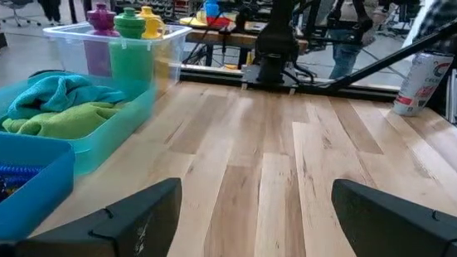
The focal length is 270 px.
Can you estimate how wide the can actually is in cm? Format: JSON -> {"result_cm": 7.6}
